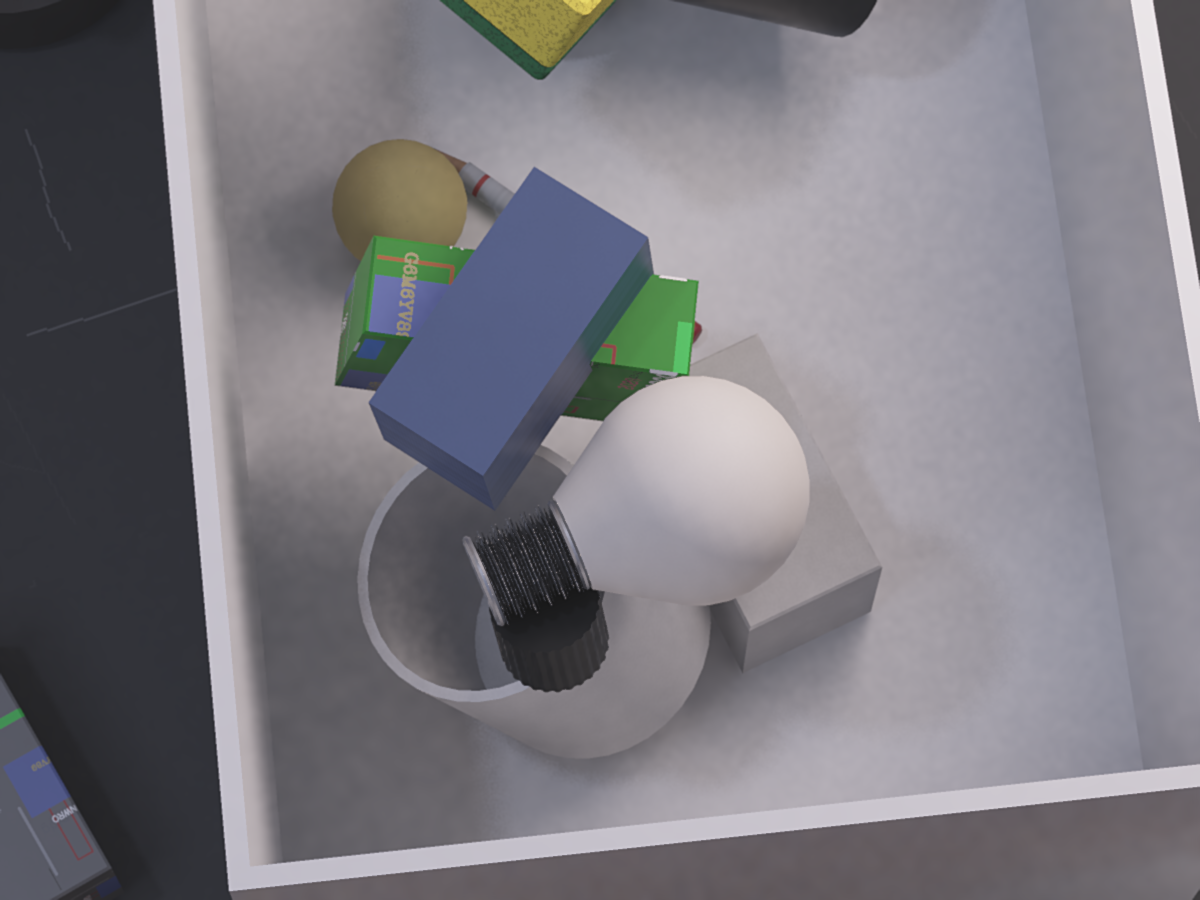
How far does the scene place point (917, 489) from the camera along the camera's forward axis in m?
1.214

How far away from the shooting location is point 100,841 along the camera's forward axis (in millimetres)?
1184

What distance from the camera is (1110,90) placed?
112.6 cm

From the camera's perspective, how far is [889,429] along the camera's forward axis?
4.002 ft

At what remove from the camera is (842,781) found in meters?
1.188

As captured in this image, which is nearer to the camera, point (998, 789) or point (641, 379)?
point (998, 789)

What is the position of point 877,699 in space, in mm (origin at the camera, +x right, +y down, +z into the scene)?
(80, 72, 1195)

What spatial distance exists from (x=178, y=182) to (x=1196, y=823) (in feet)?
1.016

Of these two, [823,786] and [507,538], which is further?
[823,786]

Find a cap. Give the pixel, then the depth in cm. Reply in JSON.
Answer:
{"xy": [554, 639], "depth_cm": 106.5}

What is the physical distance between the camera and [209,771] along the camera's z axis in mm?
1190

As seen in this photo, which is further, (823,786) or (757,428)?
(823,786)

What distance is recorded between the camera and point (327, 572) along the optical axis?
3.955 feet

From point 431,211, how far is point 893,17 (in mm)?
163

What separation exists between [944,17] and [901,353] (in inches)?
4.32

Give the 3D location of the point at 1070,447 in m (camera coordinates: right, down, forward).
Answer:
(0.139, -0.001, 1.218)

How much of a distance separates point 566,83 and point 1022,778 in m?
0.253

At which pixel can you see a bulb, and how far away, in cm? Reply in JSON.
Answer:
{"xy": [662, 504], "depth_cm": 103.6}

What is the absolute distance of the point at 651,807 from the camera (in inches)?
46.65
